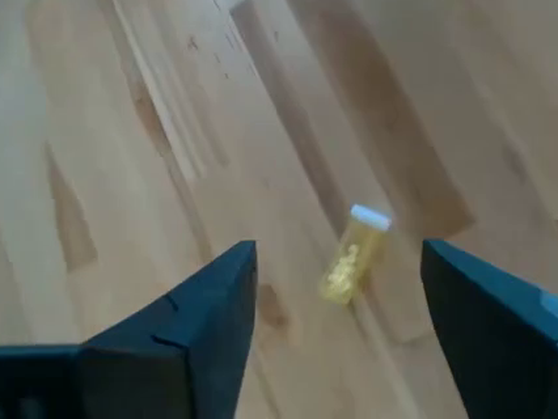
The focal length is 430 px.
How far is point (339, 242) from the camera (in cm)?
29.8
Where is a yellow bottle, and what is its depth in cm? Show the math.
Location: (359, 248)
Edge pixels: (336, 301), (373, 210)
Apparent span = √((373 − 336)² + (301 − 210)²) = 98 px
Physical span ≈ 6.8 cm
Distance from the camera = focal length × physical span ÷ apparent span = 430 × 6.8 ÷ 98 = 29.8 cm
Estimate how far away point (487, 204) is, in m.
0.28
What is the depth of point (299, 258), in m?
0.30
